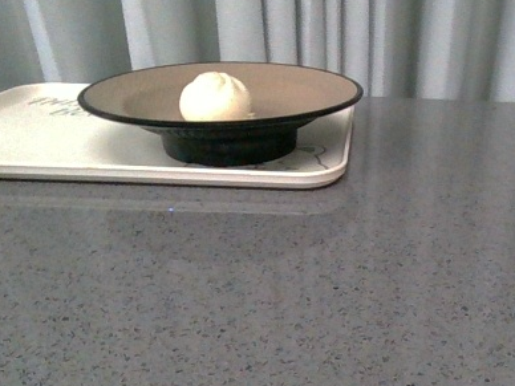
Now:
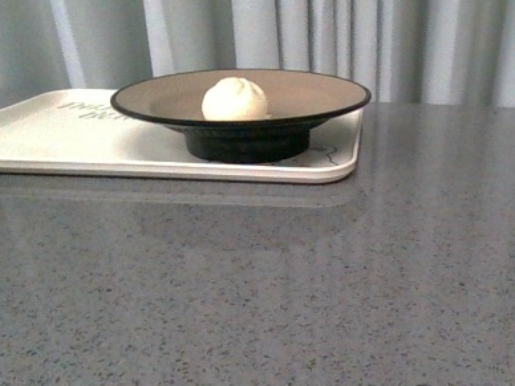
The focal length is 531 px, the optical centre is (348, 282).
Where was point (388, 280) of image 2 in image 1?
[382, 304]
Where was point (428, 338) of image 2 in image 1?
[428, 377]
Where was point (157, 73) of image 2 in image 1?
[135, 65]
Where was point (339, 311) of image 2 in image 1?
[326, 342]
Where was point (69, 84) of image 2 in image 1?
[42, 76]
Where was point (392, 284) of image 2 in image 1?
[386, 309]
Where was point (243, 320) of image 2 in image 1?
[217, 355]
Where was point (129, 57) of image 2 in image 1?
[106, 50]
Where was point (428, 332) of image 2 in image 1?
[428, 368]
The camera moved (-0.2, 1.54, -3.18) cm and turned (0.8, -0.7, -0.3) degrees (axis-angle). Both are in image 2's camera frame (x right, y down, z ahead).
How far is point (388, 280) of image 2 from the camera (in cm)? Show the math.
Match in image 1: (382, 304)
Lens distortion: small
Corrected for the turn = (382, 304) rotated by (-0.8, 0.7, 0.3) degrees = (388, 312)
Shift in y = 312 - 280 = 32 px
Pixels from centre = 312 - 282 = 30 px
Depth = (focal length * move down - pixels from centre * move ahead) / shift = (531 * 1.54 - 30 * (-3.18)) / 32 = (817.74 - (-95.4)) / 32 = 913.14 / 32 = 28.5 cm
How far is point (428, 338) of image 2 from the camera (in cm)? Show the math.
Match in image 1: (428, 377)
Lens distortion: small
Corrected for the turn = (428, 377) rotated by (-0.8, 0.7, 0.3) degrees = (434, 385)
Shift in y = 385 - 338 = 47 px
Pixels from centre = 385 - 282 = 103 px
Depth = (focal length * move down - pixels from centre * move ahead) / shift = (531 * 1.54 - 103 * (-3.18)) / 47 = (817.74 - (-327.54)) / 47 = 1145.28 / 47 = 24.4 cm
